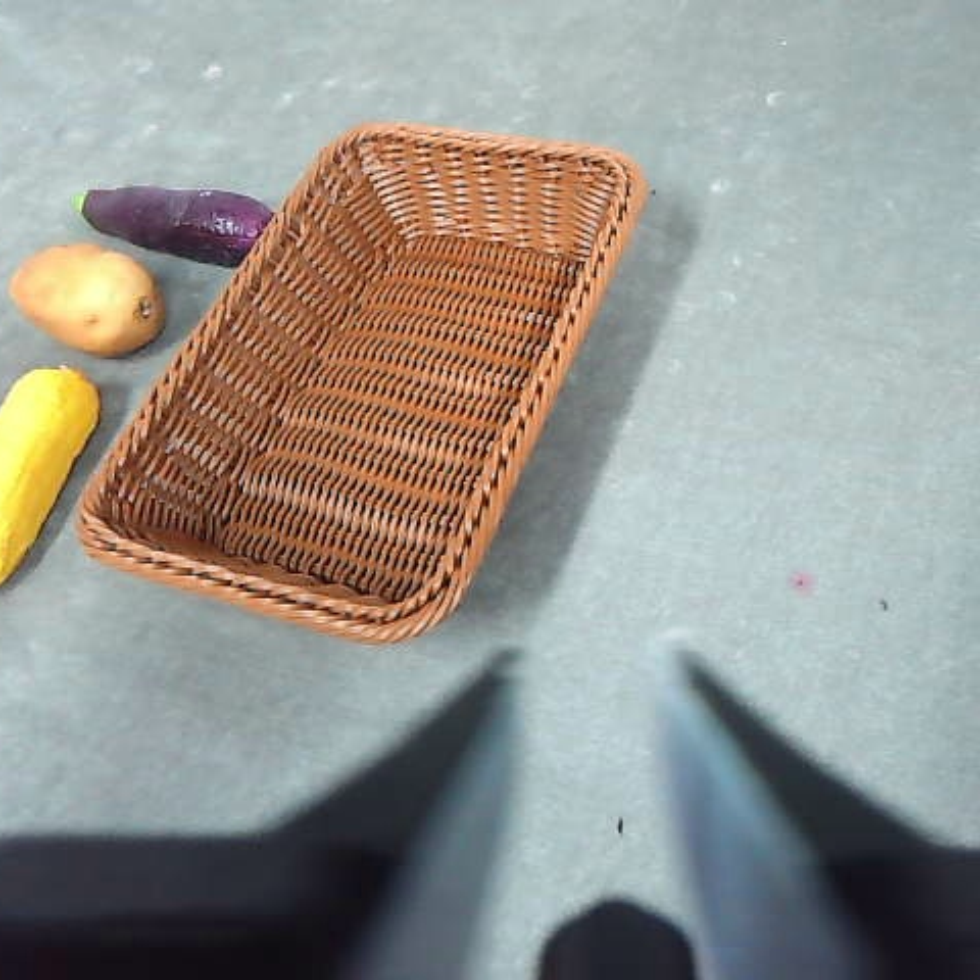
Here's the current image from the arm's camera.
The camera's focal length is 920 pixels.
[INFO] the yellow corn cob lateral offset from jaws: Left 0.28 meters
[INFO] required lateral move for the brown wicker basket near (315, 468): Left
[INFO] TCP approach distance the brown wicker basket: 0.33 meters
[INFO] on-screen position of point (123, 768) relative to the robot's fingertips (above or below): Below
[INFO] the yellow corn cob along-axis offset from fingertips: 0.34 meters
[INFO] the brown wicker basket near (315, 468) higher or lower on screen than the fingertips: Higher
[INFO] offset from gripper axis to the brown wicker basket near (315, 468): Left 0.15 meters, down 0.09 meters
